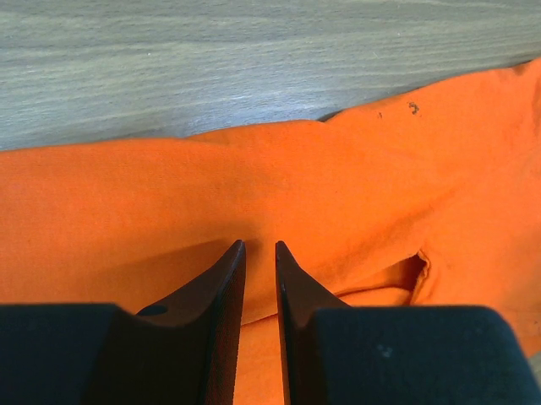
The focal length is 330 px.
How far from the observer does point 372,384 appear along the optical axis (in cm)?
2.9

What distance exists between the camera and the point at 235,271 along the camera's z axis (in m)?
0.109

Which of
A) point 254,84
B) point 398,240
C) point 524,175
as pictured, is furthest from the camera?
point 524,175

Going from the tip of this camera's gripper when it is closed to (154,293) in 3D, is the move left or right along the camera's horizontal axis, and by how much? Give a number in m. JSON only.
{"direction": "left", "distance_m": 0.047}

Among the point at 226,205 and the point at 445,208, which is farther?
the point at 445,208

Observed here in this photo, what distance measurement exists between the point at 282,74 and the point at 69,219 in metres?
0.117

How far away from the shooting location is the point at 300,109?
0.171m

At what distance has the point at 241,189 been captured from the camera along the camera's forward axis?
0.511ft

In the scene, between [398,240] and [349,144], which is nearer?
[349,144]

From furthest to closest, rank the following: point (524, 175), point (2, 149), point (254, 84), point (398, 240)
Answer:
point (524, 175)
point (398, 240)
point (254, 84)
point (2, 149)

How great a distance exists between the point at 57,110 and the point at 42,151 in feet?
0.062

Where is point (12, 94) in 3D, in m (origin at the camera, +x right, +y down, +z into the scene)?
(-0.099, -0.042, 0.124)

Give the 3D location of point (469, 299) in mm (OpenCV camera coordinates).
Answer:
(140, 67, 233)

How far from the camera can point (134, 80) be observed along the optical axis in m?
0.139

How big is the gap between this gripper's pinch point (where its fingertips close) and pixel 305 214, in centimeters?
3.4

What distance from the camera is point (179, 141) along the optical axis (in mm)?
142

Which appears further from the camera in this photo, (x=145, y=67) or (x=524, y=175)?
(x=524, y=175)

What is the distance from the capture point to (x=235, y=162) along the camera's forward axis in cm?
15.1

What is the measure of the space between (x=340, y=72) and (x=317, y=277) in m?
0.111

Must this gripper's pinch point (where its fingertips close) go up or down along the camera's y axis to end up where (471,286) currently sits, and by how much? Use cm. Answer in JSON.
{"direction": "down", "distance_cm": 3.8}

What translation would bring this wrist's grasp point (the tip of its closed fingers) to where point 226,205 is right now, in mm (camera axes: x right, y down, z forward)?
(-15, -19, 6)

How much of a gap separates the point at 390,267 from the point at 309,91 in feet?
0.379

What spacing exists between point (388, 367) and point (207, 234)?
0.429 feet

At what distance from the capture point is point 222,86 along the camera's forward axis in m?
0.154

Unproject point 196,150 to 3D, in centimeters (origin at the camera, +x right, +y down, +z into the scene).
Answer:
(-3.3, -2.4, 14.4)

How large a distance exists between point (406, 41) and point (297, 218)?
0.124m

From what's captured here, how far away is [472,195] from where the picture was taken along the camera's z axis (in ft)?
0.740
